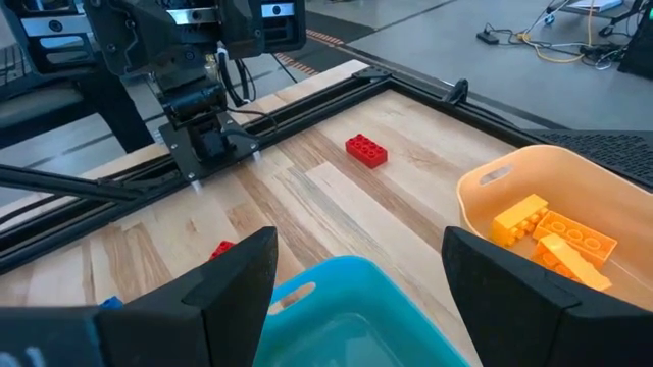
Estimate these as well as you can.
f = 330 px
1. How far away does the point at (557,50) sit from the point where this was shot in cm? Number only.
250.5
2. Is the gap between the camera and the point at (334,95) smaller than 33 centimetres?
No.
3. I'd like the distance from the camera to the point at (390,243). I need it in cm. Number only.
39.4
